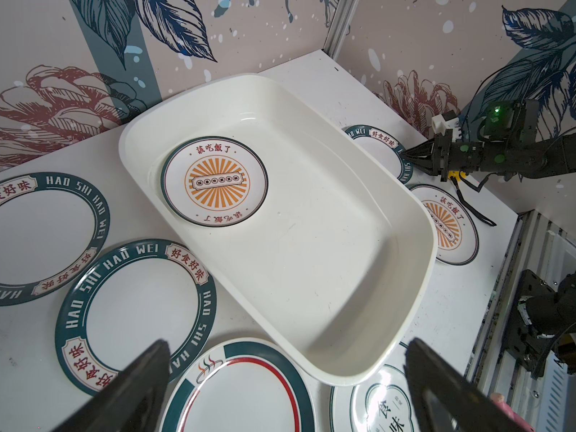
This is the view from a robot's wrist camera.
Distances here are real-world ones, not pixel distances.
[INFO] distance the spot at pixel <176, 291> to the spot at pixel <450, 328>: 45.6 cm.
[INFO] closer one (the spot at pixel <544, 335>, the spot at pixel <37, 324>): The spot at pixel <37, 324>.
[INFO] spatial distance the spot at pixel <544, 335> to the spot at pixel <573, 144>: 31.8 cm.
